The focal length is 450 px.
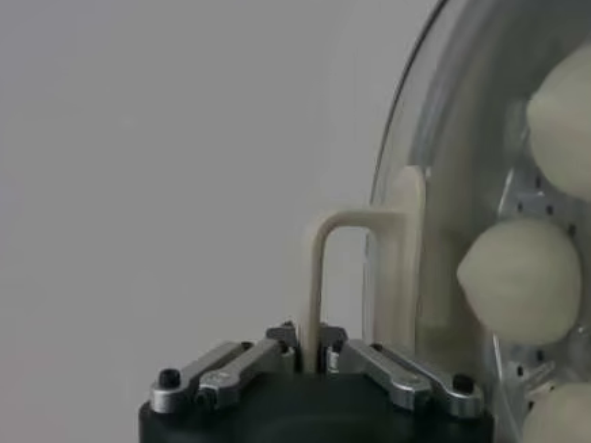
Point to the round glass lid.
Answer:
(447,133)

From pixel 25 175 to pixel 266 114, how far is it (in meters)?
0.283

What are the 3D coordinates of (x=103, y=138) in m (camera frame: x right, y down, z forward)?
(-0.219, -0.094, 0.503)

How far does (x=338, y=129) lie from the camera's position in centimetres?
52.2

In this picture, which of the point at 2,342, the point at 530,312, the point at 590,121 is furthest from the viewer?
the point at 2,342

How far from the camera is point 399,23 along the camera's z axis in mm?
514

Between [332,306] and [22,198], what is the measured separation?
37.8cm

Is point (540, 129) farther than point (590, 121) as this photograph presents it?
Yes

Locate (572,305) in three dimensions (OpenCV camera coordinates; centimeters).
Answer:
(14.2, 4.3, 22.9)

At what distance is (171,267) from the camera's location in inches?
20.22

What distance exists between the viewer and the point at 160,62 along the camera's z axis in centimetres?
50.4

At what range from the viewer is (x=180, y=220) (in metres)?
0.514

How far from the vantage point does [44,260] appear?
501 mm

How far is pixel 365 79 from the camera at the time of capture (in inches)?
20.26

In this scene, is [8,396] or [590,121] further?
[8,396]

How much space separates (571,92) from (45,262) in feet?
1.701

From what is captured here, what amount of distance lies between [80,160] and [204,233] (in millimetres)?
163

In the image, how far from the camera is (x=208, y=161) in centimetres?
51.6
